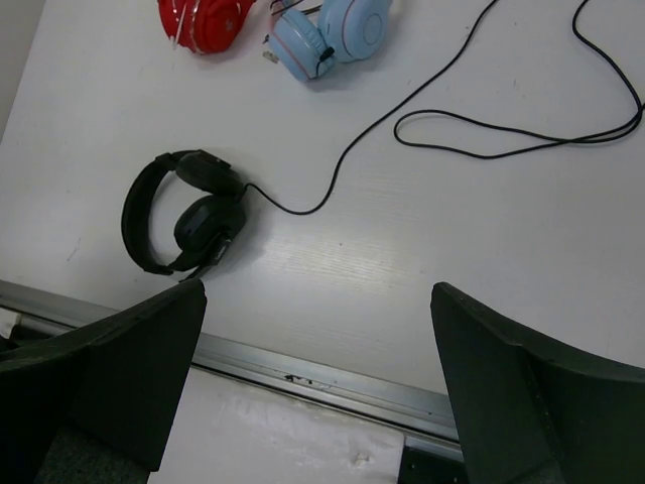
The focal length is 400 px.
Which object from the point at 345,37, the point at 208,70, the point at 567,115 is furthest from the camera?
the point at 208,70

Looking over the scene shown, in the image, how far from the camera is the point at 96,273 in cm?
58.3

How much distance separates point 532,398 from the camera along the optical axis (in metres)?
0.07

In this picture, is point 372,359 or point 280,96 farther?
point 280,96

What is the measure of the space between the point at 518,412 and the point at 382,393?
358mm

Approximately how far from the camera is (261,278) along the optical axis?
488 millimetres

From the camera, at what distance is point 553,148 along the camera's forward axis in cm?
40.3

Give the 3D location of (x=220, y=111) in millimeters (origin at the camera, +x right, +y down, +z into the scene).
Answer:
(-158, -182, 561)

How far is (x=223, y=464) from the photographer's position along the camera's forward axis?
1.501 ft

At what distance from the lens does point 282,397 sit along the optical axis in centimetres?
44.9

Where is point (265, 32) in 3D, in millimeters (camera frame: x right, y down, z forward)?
(-94, -294, 561)

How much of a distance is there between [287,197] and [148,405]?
40.4 centimetres

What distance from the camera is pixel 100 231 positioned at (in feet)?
1.95

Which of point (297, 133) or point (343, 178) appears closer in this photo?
point (343, 178)

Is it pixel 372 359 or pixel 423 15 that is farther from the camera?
pixel 423 15

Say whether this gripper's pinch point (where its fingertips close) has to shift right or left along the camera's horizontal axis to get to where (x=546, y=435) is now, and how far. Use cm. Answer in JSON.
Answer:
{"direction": "right", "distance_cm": 4.4}

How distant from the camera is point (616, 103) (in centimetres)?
39.1

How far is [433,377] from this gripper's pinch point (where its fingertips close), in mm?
301

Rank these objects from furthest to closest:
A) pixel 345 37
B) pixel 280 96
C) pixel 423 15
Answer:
pixel 280 96 > pixel 423 15 > pixel 345 37

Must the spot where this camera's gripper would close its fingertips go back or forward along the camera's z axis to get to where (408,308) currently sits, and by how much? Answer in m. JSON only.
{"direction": "forward", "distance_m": 0.273}

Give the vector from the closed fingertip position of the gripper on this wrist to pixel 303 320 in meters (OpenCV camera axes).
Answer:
(-0.026, 0.075, 0.310)

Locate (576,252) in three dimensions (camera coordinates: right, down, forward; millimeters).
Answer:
(237, 13, 379)

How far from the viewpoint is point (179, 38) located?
537mm

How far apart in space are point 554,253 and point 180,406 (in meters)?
0.46

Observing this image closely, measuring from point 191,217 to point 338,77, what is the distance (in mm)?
254

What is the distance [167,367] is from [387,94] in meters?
0.43

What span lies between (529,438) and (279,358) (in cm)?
41.1
